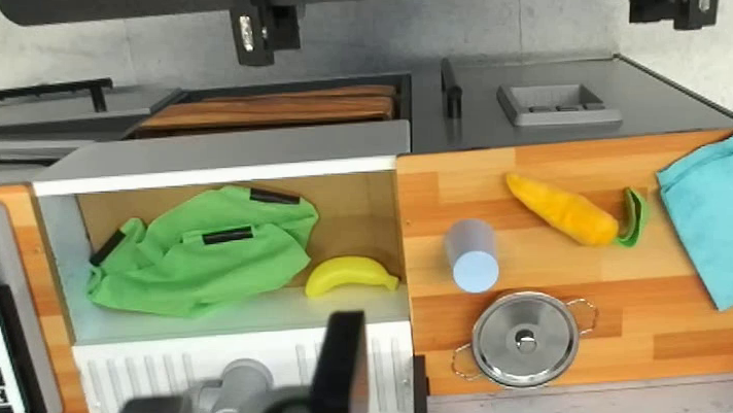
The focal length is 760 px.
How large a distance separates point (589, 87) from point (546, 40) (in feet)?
0.965

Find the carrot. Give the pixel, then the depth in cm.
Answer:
(565, 210), 64.5 cm

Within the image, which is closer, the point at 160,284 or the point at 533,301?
the point at 533,301

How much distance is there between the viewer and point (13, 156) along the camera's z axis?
0.924 metres

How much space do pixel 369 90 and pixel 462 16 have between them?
216 mm

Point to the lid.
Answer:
[548, 342]

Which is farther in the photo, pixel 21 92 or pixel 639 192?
pixel 21 92

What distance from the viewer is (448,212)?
688 millimetres

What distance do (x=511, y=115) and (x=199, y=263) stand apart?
0.355 meters

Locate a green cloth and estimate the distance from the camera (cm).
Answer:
[205, 256], 79.2 cm

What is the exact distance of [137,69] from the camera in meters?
1.294

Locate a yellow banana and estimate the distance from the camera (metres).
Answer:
[351,275], 0.808 metres

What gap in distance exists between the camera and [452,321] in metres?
0.719

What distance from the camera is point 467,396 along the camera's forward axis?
2.378 feet

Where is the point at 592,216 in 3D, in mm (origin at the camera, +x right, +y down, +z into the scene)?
(196, 9, 640)

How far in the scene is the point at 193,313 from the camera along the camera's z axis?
79.8 centimetres

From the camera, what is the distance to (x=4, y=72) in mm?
1321

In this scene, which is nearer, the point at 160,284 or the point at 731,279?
the point at 731,279

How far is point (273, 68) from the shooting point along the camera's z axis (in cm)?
126.3

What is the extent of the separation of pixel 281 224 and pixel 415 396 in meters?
0.226

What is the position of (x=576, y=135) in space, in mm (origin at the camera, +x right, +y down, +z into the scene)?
(194, -66, 688)
